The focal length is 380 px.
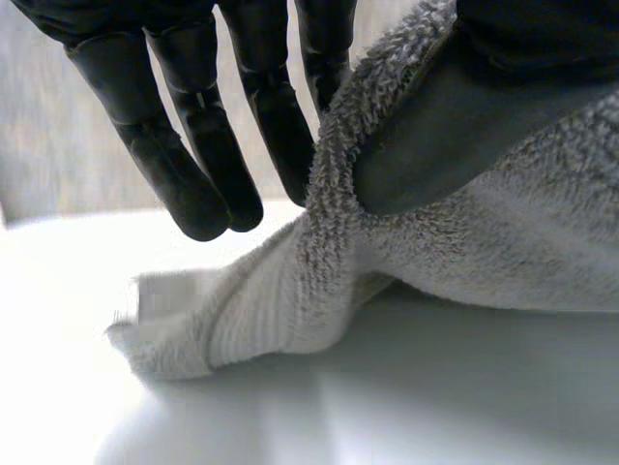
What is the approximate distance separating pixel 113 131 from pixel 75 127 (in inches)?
2.18

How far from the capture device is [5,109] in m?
0.57

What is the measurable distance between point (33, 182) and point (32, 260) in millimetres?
214

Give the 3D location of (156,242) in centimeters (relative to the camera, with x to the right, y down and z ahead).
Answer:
(-20.7, 0.9, 50.8)

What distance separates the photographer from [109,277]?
0.41m

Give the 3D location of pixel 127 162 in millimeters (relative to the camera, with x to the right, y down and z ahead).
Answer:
(-301, -121, 620)

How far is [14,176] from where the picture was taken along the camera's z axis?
59.6 cm

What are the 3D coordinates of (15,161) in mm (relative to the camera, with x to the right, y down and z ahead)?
(-462, -117, 590)

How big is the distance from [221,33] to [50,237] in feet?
1.30

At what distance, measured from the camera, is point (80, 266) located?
43.6 centimetres

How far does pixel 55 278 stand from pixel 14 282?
0.128ft

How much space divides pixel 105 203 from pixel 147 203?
6.6cm

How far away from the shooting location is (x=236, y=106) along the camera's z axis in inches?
24.60

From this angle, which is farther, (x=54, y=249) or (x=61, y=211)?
(x=61, y=211)

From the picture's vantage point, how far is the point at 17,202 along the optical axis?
60.8cm

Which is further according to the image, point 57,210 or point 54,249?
point 57,210

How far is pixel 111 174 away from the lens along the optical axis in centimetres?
62.2

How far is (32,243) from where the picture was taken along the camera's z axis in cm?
51.2

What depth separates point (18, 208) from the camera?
610 millimetres

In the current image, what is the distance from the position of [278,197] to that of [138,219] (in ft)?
0.77
